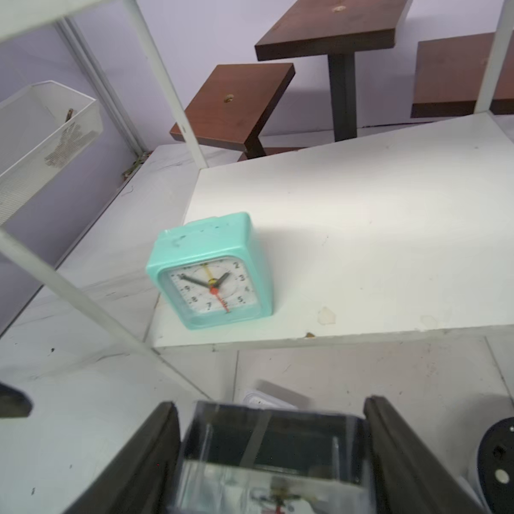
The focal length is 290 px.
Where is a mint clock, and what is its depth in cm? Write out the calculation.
Position in the image: (206, 268)
Endpoints: (198, 220), (218, 325)
Span in the image = √((218 - 198)² + (325 - 220)²) = 107 px
Actual span ≈ 6.8 cm
Distance from the camera = focal length · actual span / span in the image = 290 · 6.8 / 107 = 18.4 cm
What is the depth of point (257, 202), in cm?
26.7
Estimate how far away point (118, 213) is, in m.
0.630
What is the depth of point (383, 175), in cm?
24.9
